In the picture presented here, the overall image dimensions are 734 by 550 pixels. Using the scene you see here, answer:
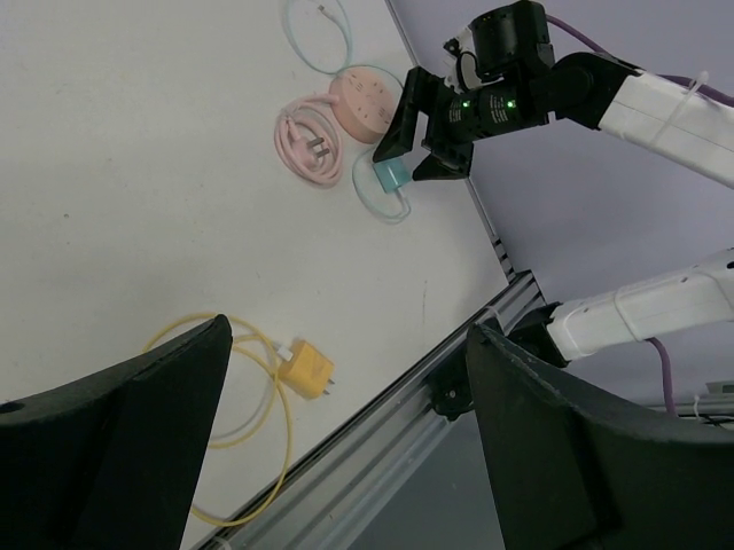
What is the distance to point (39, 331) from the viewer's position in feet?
1.055

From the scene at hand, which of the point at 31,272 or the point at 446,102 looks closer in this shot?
the point at 31,272

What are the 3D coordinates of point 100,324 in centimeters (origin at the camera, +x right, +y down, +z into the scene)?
(-20.8, 3.7, 34.9)

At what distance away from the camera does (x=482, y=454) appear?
2.026ft

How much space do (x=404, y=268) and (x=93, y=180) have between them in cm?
37.5

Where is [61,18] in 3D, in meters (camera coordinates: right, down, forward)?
(-0.266, -0.227, 0.389)

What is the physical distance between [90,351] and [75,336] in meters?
0.015

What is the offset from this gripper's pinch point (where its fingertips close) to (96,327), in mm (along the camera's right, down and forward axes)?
(-203, 21, 197)

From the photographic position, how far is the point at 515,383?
0.100m

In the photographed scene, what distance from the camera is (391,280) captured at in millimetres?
588

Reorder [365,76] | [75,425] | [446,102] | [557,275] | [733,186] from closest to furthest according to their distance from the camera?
[75,425]
[733,186]
[446,102]
[365,76]
[557,275]

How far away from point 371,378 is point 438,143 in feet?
0.950

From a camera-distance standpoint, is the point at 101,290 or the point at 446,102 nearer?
the point at 101,290

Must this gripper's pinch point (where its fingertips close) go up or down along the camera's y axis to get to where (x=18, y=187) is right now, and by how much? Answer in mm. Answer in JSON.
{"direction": "up", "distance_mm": 86}

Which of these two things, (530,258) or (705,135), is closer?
(705,135)

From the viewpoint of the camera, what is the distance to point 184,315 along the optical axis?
39.5 centimetres

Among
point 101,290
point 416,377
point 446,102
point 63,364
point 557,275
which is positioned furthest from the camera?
point 557,275

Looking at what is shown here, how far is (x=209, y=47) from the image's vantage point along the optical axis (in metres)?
0.487

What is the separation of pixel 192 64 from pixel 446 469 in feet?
1.816

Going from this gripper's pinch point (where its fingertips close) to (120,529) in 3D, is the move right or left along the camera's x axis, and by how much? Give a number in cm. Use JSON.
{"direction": "left", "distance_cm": 4.1}

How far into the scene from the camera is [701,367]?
0.721 metres

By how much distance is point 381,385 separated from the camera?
53.1 cm

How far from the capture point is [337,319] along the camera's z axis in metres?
0.511

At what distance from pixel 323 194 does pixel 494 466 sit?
46.2 centimetres

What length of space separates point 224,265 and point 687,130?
1.420 feet

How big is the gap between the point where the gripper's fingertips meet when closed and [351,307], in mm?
380

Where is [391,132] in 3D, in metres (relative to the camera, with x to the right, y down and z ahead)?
(0.032, -0.179, 0.552)
